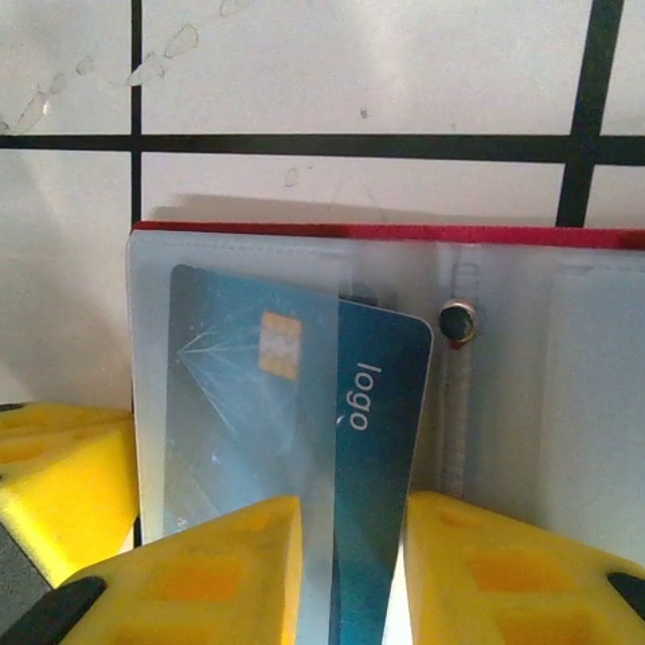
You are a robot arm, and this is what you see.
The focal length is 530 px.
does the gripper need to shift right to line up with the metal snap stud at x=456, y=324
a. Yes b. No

a

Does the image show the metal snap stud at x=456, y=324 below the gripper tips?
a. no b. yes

a

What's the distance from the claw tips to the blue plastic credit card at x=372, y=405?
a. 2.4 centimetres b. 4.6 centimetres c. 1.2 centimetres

a

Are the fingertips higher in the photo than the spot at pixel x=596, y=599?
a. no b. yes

b

